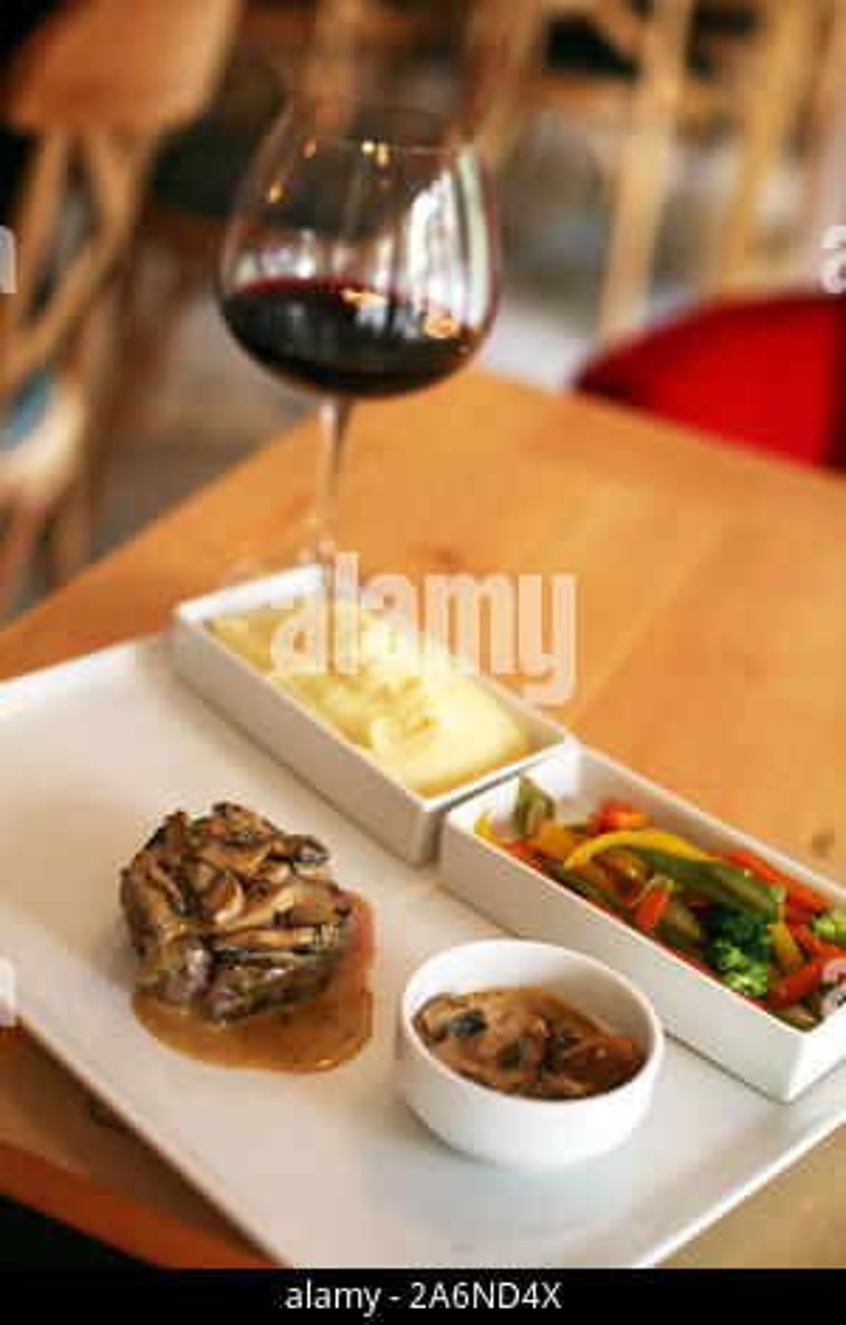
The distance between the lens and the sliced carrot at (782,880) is 82.8 cm.
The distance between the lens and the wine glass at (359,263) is 95.9 cm.
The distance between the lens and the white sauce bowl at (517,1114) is 70.4 cm.
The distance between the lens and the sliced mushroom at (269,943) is 75.8 cm.
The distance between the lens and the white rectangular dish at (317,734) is 87.1 cm.
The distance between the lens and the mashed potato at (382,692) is 88.8 cm.
